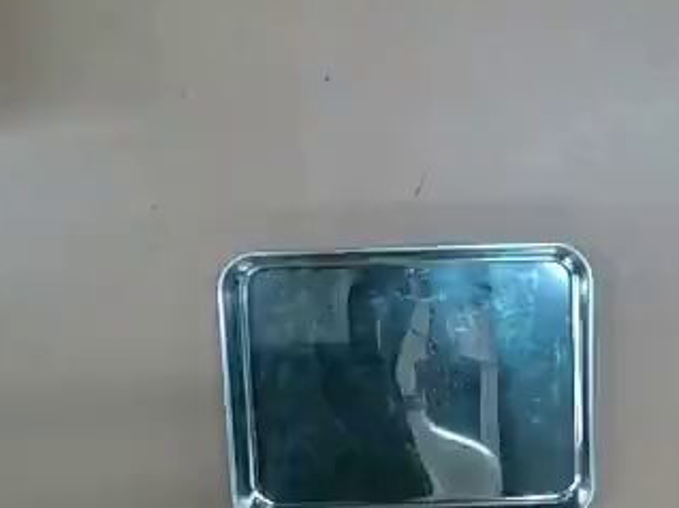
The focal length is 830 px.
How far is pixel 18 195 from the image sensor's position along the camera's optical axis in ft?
2.13

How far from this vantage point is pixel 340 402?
60.8cm

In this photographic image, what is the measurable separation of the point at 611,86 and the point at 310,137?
0.714 ft

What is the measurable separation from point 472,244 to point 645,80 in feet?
0.56

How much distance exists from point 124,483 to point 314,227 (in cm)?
24.1

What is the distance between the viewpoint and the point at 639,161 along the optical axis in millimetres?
576

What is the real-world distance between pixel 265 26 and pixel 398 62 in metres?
0.10

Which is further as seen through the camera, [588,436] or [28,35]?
[28,35]

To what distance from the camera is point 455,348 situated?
1.951 ft

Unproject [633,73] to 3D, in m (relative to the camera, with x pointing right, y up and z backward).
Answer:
(0.207, 0.129, -0.576)

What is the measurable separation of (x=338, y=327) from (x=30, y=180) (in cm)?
24.6

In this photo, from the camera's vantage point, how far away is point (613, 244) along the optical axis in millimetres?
580

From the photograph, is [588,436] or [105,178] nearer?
[588,436]

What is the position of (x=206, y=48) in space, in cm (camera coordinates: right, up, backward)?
(-9.1, 14.4, -62.5)

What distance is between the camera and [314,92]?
61.3 centimetres

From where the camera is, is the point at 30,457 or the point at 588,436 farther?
the point at 30,457

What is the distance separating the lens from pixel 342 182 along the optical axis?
0.61 meters

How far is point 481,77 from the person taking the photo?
23.37 inches

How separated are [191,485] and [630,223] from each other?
0.38 metres

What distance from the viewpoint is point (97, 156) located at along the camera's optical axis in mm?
638

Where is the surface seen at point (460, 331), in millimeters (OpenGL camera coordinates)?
(87, -56, -594)
